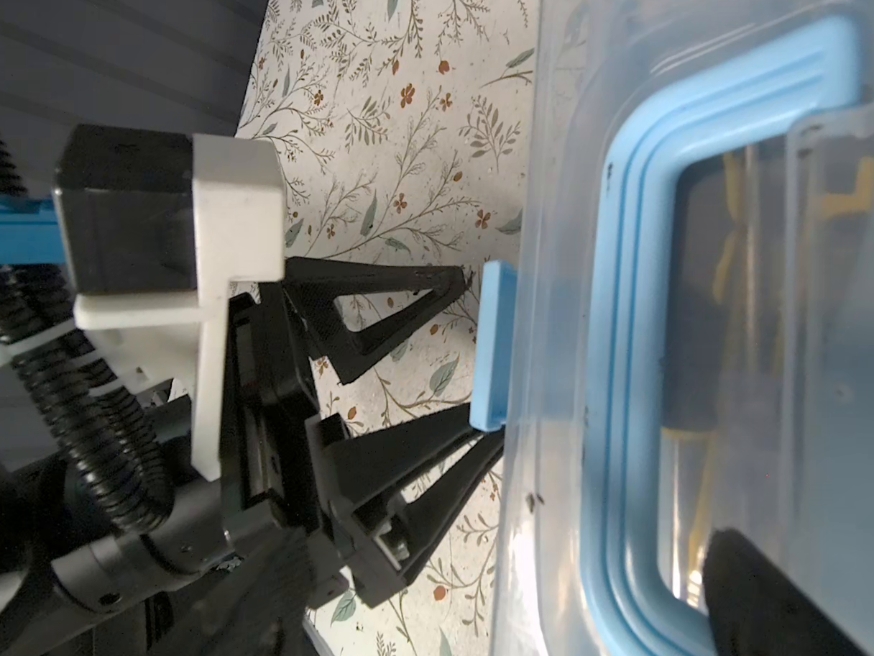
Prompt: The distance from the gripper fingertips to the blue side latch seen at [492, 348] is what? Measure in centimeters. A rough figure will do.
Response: 7

